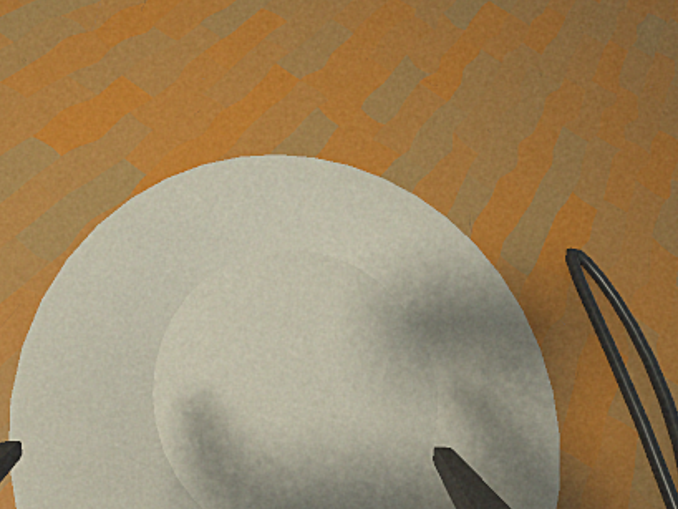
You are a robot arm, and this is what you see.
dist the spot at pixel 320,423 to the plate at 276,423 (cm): 2.0
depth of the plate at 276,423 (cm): 17.9
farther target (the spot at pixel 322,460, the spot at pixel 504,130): spot at pixel 504,130
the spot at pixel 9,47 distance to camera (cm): 22.8
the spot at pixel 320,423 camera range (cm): 18.5
